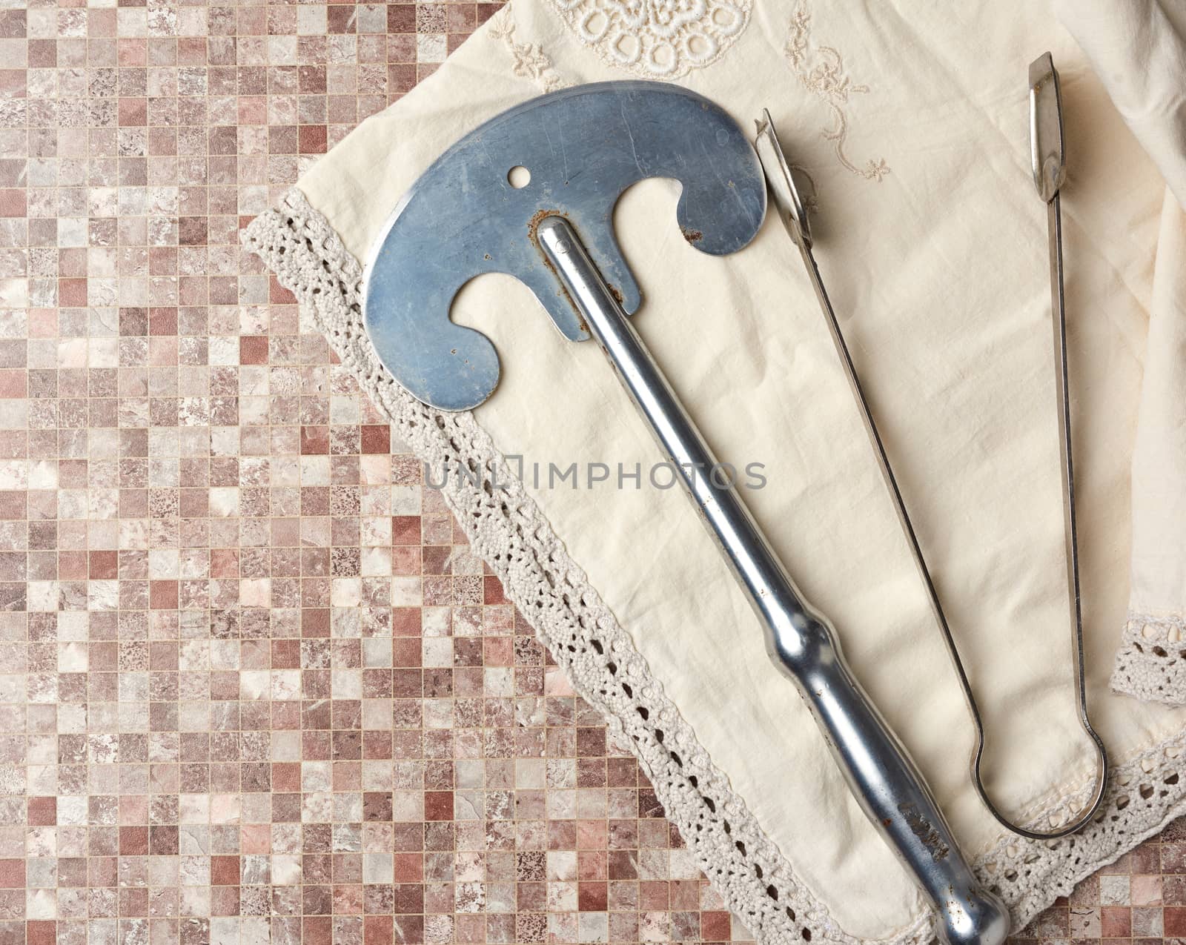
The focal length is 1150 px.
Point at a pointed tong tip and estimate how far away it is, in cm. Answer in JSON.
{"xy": [1047, 127], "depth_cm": 35.8}
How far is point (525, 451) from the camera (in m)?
0.36
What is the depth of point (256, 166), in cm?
38.3
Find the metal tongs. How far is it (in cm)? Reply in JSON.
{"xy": [1051, 195], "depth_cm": 35.7}
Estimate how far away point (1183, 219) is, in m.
0.35
